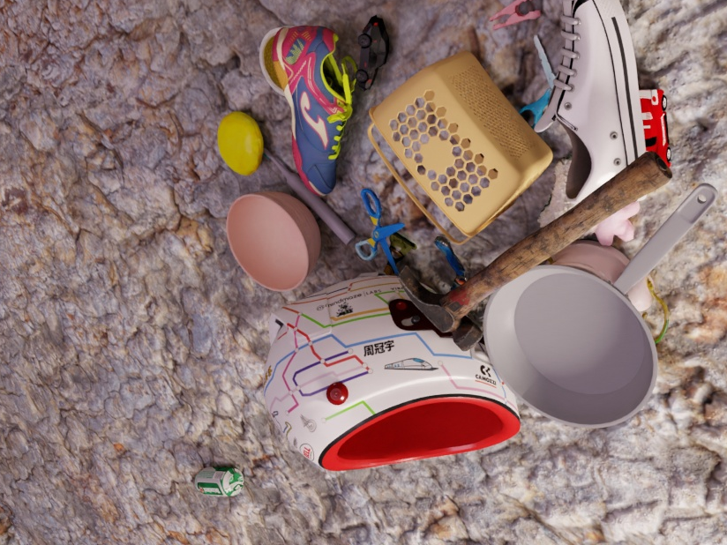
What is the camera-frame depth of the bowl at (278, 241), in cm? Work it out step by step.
Opposite edges: (273, 191), (273, 290)
Physical size across the line of sight: about 14.4 cm
Size in the image = 290 - 191 = 99 px
Focal length: about 810 px
Depth = focal length * physical size / size in the image = 810 * 14.4 / 99 = 117.8 cm
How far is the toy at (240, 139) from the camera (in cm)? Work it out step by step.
Opposite edges: (240, 111), (240, 174)
Physical size across the line of sight: about 9.1 cm
Size in the image = 174 - 111 = 63 px
Depth = focal length * physical size / size in the image = 810 * 9.1 / 63 = 117.0 cm
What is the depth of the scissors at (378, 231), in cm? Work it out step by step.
Opposite edges: (362, 189), (397, 274)
Physical size across the line of sight: about 12.5 cm
Size in the image = sqrt((397 - 362)^2 + (274 - 189)^2) = 92 px
Depth = focal length * physical size / size in the image = 810 * 12.5 / 92 = 110.1 cm
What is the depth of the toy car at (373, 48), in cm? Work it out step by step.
Opposite edges: (374, 14), (370, 88)
Physical size across the line of sight: about 9.0 cm
Size in the image = sqrt((374 - 370)^2 + (88 - 14)^2) = 74 px
Depth = focal length * physical size / size in the image = 810 * 9.0 / 74 = 98.5 cm
